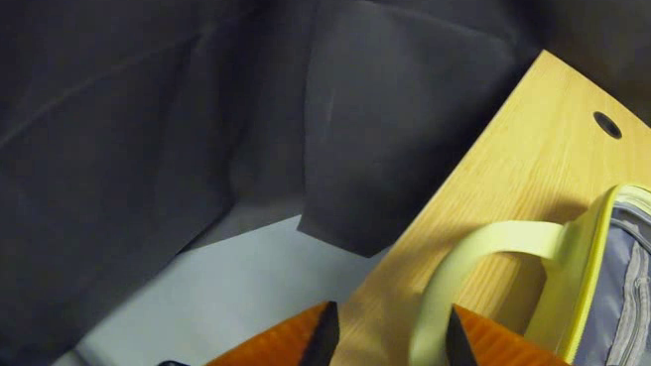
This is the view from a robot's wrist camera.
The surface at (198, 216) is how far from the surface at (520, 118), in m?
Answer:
My estimate is 0.708 m.
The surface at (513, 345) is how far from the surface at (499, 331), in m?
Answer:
My estimate is 0.012 m.
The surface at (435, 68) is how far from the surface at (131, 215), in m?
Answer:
My estimate is 0.664 m.
